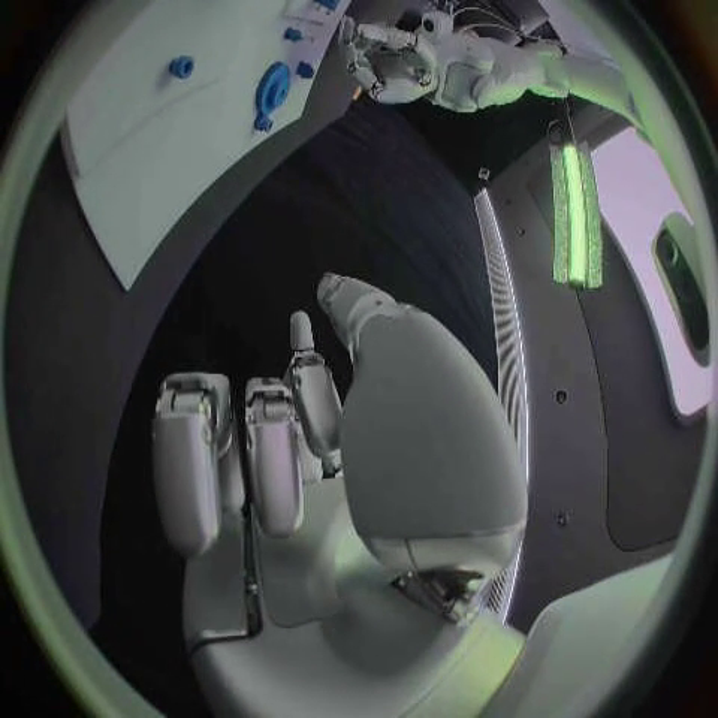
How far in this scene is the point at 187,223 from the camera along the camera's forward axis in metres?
0.175

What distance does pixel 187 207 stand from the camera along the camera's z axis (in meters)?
0.158

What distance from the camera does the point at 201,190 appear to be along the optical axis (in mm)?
166
